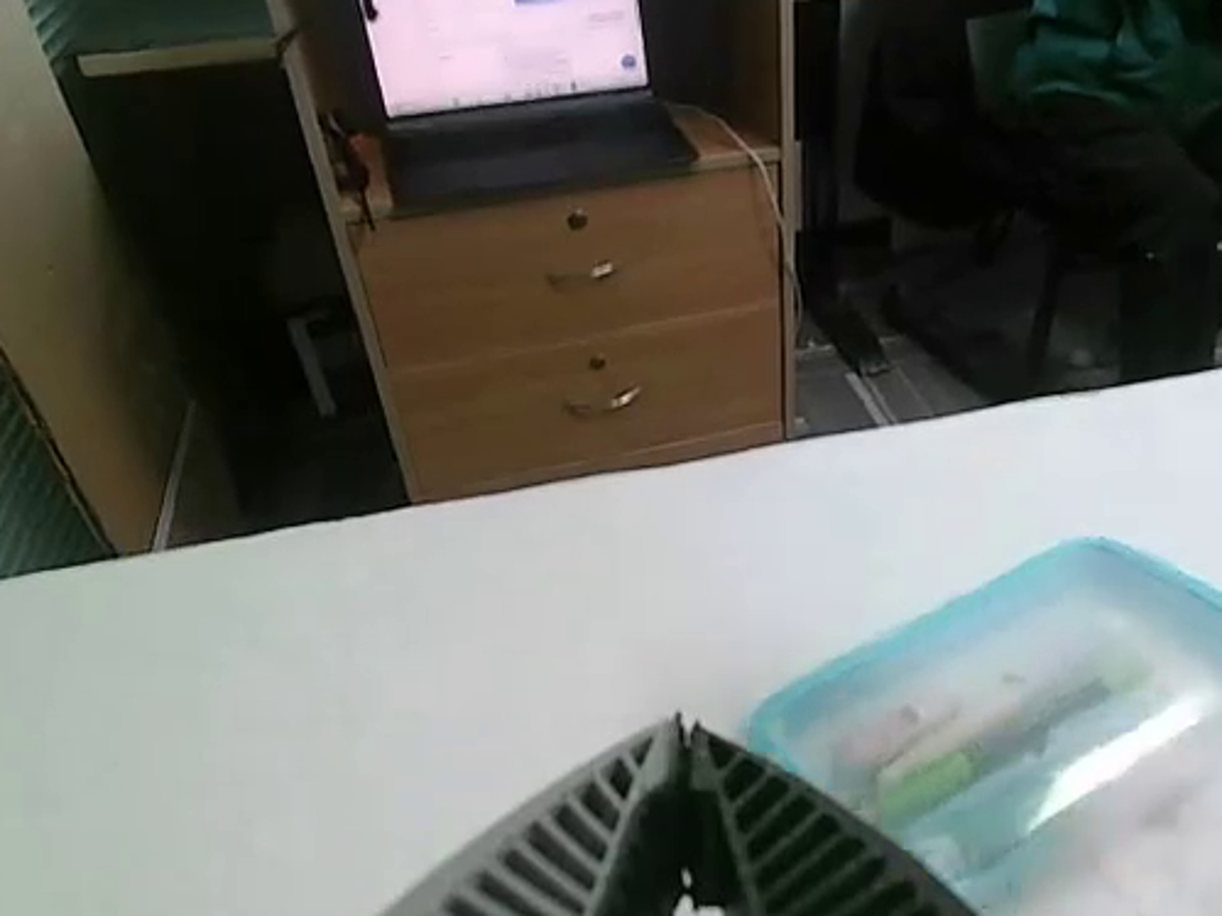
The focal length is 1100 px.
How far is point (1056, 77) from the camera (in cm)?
204.2
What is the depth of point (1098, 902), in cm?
40.0
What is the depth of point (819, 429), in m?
2.14
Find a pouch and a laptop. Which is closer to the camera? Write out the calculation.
Pouch: at (1022, 713), depth ≈ 47.8 cm
Laptop: at (508, 40), depth ≈ 148.1 cm
Compare the depths: 47.8 < 148.1
Closer to the camera: pouch
